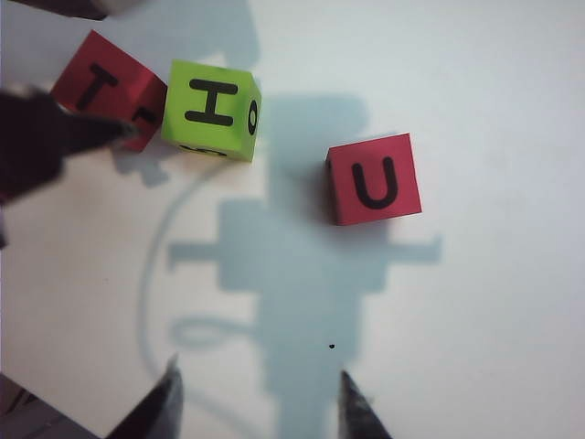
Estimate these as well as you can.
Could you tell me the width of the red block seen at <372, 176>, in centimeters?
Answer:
Around 5 cm, I'd say.
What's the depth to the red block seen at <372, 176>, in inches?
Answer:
10 in, roughly.
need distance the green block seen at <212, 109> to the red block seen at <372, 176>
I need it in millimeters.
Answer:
109 mm
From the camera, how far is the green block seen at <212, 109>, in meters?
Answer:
About 0.26 m.
